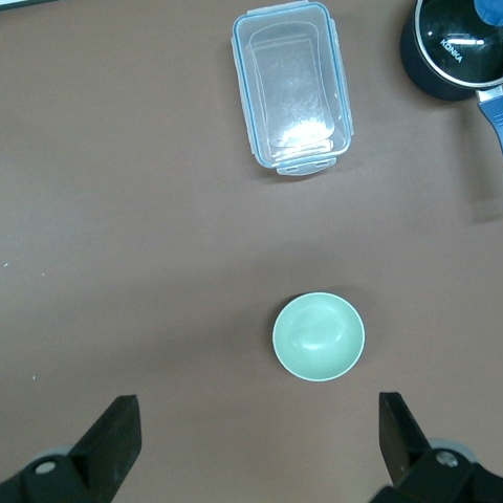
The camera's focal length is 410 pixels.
<question>Before I do anything, I need to know how wide the green bowl is. [cm] No need to be exact. Tell me briefly.</question>
<answer>Somewhere near 14 cm.</answer>
<question>How far off is the saucepan at (478, 47) from the green bowl at (318, 336)? [cm] No need to be exact. Tell me briefly.</question>
<answer>Somewhere around 45 cm.</answer>
<question>Ranking the saucepan and the green bowl by distance from the camera, which comes out farther? Answer in a sentence.</question>
<answer>I think the green bowl.</answer>
